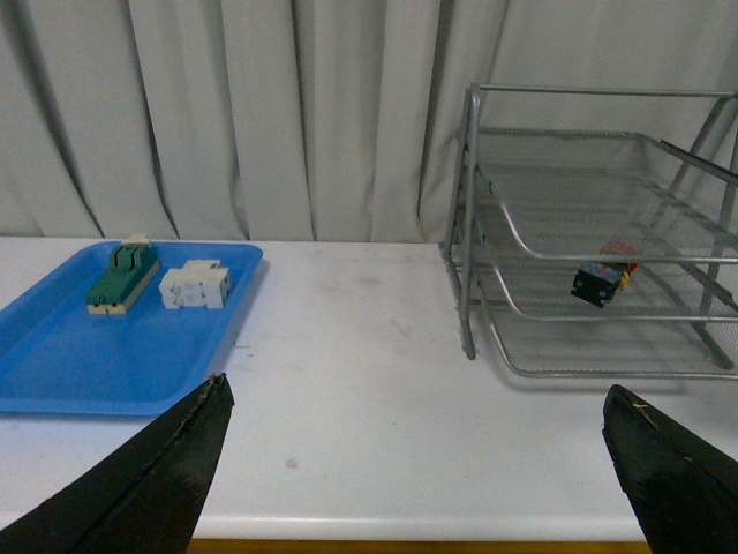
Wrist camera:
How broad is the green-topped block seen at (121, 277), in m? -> around 0.056m
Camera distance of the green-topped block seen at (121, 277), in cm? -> around 58.5cm
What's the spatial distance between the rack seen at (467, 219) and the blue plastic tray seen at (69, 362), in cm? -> around 46.2cm
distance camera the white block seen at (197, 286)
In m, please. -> around 0.566m
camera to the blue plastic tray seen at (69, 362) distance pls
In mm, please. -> around 496mm
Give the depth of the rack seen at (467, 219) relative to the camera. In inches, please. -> around 20.1in
